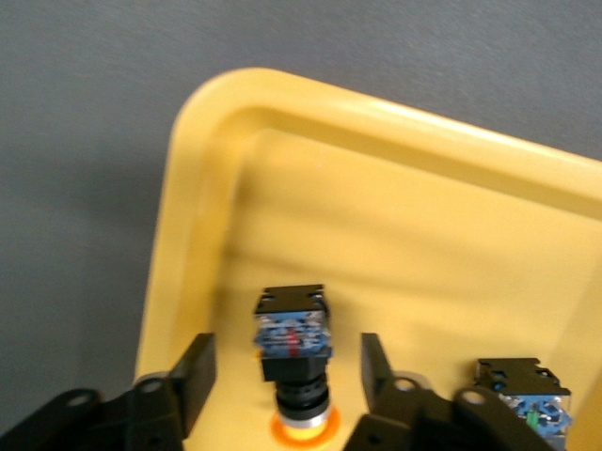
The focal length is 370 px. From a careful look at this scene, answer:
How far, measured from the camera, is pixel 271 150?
0.177 meters

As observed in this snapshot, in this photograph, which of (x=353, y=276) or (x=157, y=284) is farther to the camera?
(x=353, y=276)

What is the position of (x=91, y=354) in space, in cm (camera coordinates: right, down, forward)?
(-12.9, 7.8, 21.9)

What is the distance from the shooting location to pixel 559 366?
19.9 centimetres

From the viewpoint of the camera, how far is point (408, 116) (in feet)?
0.465

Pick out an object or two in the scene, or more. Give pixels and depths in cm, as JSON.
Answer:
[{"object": "yellow-capped button", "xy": [293, 361], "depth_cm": 17.1}]

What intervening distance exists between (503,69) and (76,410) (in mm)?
207

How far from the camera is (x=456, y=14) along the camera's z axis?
0.518ft

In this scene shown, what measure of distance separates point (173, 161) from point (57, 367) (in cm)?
16.8

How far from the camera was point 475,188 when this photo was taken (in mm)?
176

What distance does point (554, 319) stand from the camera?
0.192 meters

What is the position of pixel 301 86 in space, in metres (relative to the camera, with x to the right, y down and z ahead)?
(-0.001, -0.055, 0.142)

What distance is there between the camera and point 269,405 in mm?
219

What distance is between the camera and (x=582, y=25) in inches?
6.15

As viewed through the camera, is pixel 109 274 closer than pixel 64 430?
No

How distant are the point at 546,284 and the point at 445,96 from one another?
11.0 cm

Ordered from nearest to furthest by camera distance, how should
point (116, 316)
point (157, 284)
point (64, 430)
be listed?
point (64, 430) → point (157, 284) → point (116, 316)

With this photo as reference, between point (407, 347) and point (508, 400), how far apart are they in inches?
2.06
